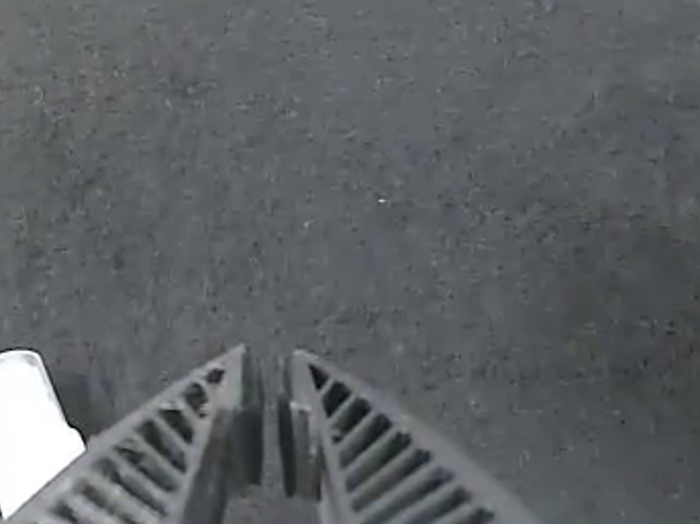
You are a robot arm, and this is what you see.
In this image, which is closer: the spot at (143, 47) or the spot at (452, 327)?
A: the spot at (143, 47)
B: the spot at (452, 327)
B
In this image, which is closer: the spot at (107, 117) or the spot at (682, 196)?
A: the spot at (682, 196)
B: the spot at (107, 117)
A
Taking depth into account, what's the distance between the spot at (143, 47) and the spot at (64, 353)?
A: 44 centimetres
B: 21 centimetres
C: 10 centimetres
D: 93 centimetres
C
Distance, the spot at (452, 327) to the spot at (107, 117)?
A: 34 centimetres
B: 56 centimetres
C: 20 centimetres
D: 12 centimetres
D
Can you tell how far the spot at (64, 353) is from the camera?
A: 40 centimetres
B: 24 centimetres
C: 64 centimetres
D: 104 centimetres
B
